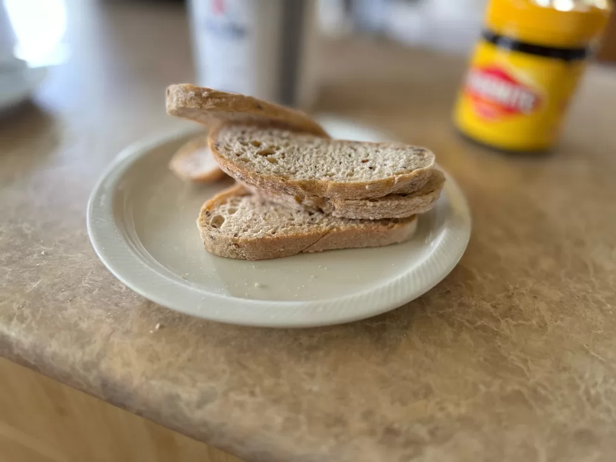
larger object among the slice of toasted bread located at (316, 162) and the red label on jar? Answer in JSON. Answer: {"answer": "slice of toasted bread"}
Of the red label on jar and the stack of bread slice, which is a longer way from the camera? Answer in JSON. Answer: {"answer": "red label on jar"}
How far from the camera would you say the white ceramic plate located at (257, 287) is, in metres? Answer in JSON. Answer: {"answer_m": 0.241}
Please give distance of the red label on jar located at (498, 93) from the stack of bread slice located at (297, 180). (Unit: metres) Answer in JSON. Answer: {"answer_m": 0.166}
Next: overall length of the white ceramic plate located at (257, 287). (Unit: metres) Answer in JSON. Answer: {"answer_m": 0.161}
